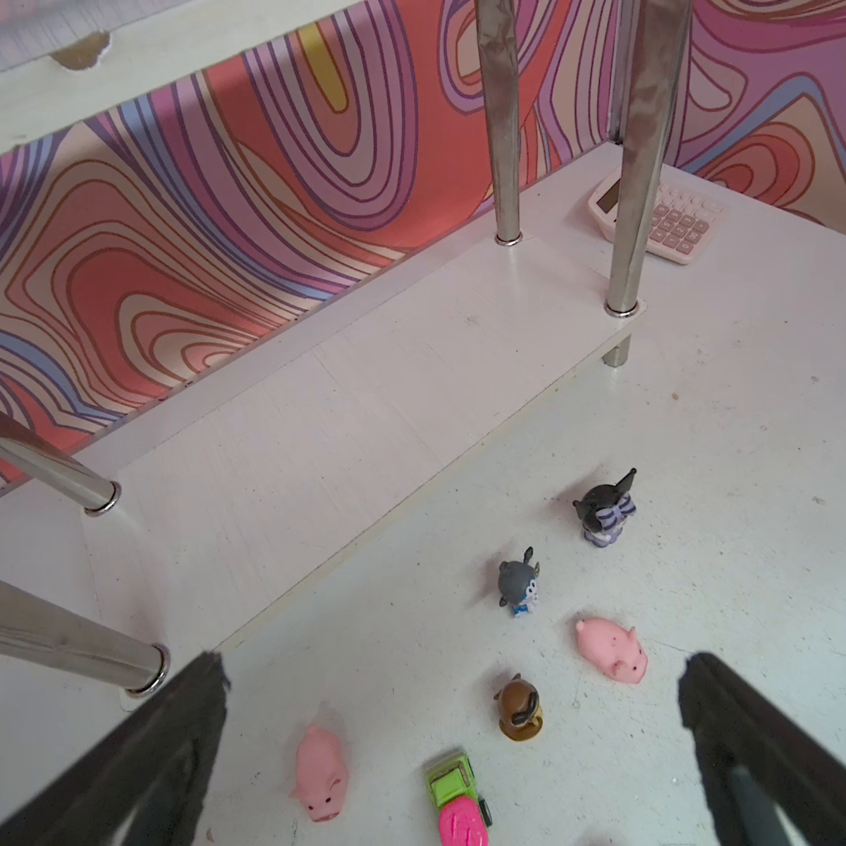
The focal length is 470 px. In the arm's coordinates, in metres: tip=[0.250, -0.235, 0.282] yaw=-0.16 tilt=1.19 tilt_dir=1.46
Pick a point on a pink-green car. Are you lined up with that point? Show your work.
Pink-green car: at (460, 797)
Spot straight below the gripper: (505, 798)
Offset right in the picture ≈ -0.026 m
Offset up in the picture ≈ -0.001 m
Picture right, in the arm's axes = (cos(yaw), sin(yaw)) = (cos(-0.16), sin(-0.16)) = (0.987, -0.159)
Picture up, in the arm's axes = (-sin(yaw), cos(yaw)) = (0.159, 0.987)
Move = offset right × picture right + offset up × picture up = -0.026 × (0.987, -0.159) + (-0.001) × (0.159, 0.987) = (-0.026, 0.003) m
Goal = tip + move = (0.250, -0.235) + (-0.026, 0.003) = (0.224, -0.232) m
Distance to move = √((-0.026)² + 0.003²) = 0.026 m
Lined up (within 0.02 m)? 0.026 ≥ 0.02, so no
